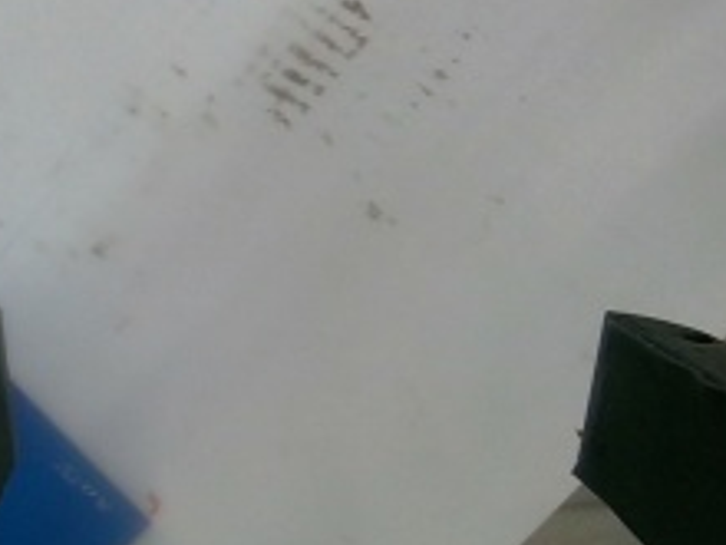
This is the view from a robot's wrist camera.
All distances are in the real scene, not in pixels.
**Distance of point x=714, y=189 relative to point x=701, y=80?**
0.052 metres

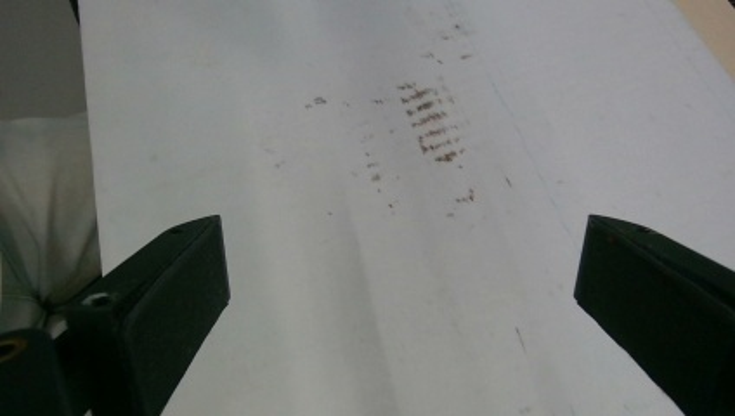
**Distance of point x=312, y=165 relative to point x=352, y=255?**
0.070 metres

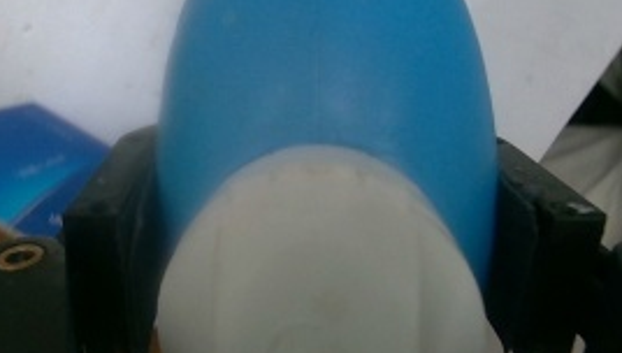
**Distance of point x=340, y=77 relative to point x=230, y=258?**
0.032 metres

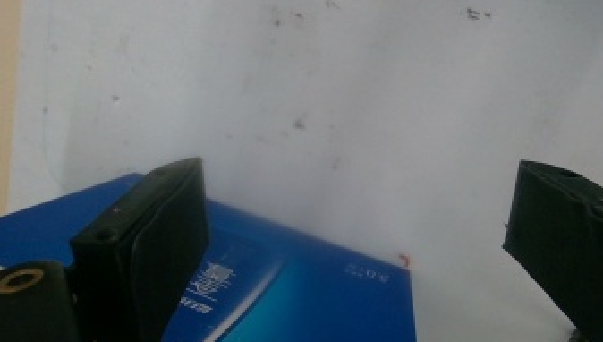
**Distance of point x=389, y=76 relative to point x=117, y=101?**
0.219 metres

